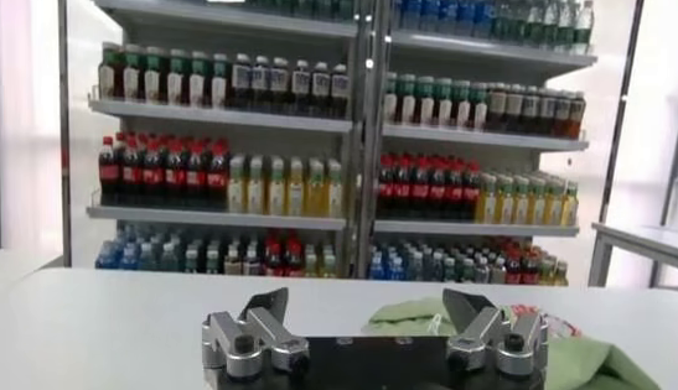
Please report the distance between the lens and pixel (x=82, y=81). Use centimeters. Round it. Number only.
144
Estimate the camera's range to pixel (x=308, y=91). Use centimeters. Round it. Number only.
148
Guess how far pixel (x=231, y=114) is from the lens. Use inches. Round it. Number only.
56
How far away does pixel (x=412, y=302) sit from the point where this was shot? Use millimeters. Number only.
598
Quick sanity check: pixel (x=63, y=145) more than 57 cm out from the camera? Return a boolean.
True
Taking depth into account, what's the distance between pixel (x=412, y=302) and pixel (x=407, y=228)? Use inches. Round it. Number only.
37
